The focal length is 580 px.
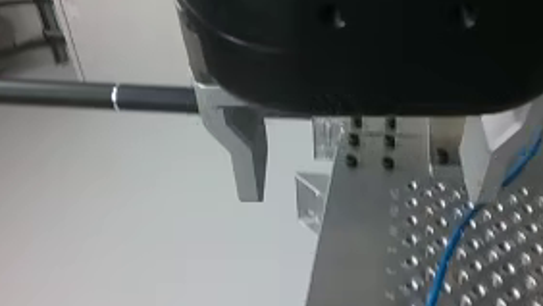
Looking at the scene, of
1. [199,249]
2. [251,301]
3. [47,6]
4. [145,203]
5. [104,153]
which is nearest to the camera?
[251,301]

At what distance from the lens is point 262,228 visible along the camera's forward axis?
1.441 metres

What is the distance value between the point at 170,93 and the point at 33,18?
1.702 meters

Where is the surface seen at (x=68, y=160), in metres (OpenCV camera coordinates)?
(-0.580, 0.023, 1.745)

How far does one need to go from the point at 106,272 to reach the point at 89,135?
0.619 metres

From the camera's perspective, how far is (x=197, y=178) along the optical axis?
5.363ft

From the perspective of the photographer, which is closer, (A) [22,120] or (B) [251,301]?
(B) [251,301]

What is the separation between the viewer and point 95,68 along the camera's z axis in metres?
1.939

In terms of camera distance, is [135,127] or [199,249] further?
[135,127]

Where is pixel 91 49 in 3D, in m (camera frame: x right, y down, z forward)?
(-0.560, -0.326, 1.902)

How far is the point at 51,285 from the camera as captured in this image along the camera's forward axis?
1.334 m

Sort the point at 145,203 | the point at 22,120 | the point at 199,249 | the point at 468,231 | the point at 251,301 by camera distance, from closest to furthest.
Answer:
the point at 468,231
the point at 251,301
the point at 199,249
the point at 145,203
the point at 22,120

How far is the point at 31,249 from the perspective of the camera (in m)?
1.438

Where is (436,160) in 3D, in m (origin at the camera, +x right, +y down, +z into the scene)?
(0.129, 0.006, 0.448)

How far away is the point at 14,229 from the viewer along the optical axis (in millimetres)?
1503

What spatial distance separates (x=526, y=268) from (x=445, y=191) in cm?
8.8

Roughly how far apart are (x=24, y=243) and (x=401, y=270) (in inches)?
50.80

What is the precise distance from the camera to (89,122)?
1.918 m

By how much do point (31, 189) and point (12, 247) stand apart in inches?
9.05

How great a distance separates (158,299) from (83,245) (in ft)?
0.904

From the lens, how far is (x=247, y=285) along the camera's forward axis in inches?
50.63

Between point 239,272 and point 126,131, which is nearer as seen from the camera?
point 239,272

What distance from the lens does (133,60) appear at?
1892mm
